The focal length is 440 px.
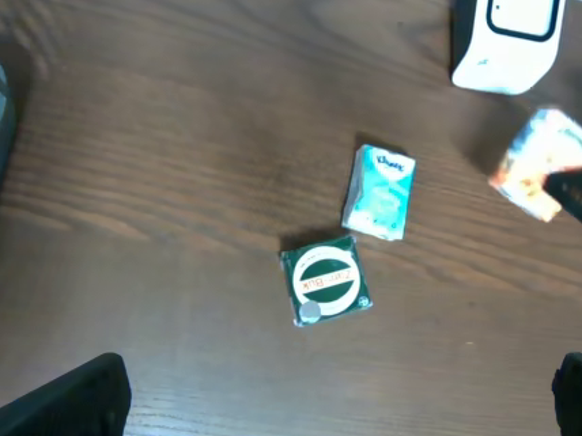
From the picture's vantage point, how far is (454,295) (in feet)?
1.301

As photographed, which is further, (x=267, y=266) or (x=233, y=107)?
(x=233, y=107)

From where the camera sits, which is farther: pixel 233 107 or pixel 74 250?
pixel 233 107

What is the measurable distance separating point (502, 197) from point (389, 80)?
163 millimetres

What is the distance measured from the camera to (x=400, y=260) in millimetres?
398

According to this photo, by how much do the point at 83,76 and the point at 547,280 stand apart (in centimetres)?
46.6

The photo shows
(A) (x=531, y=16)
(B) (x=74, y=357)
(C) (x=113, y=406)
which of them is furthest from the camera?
(A) (x=531, y=16)

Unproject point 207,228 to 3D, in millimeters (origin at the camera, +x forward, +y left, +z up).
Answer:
(383, 69, -9)

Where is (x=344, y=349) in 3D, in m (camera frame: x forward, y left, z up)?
(0.376, -0.047, -0.113)

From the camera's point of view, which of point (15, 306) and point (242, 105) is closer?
point (15, 306)

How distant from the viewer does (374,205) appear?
0.369 meters

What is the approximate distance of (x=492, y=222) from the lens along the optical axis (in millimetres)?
416

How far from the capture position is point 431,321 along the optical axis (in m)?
0.389

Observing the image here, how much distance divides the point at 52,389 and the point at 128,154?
0.331 m

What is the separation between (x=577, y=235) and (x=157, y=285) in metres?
0.407

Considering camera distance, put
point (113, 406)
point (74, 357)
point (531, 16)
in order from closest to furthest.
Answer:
1. point (113, 406)
2. point (74, 357)
3. point (531, 16)

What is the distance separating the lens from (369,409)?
1.207 ft

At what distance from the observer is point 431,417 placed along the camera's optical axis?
0.372 metres

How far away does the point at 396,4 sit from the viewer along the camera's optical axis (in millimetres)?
452

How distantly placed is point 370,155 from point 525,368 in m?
0.248

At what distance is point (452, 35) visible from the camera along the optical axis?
0.453m

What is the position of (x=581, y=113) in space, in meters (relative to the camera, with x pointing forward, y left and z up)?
(0.456, -0.321, 0.116)

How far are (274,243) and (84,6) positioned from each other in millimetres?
269
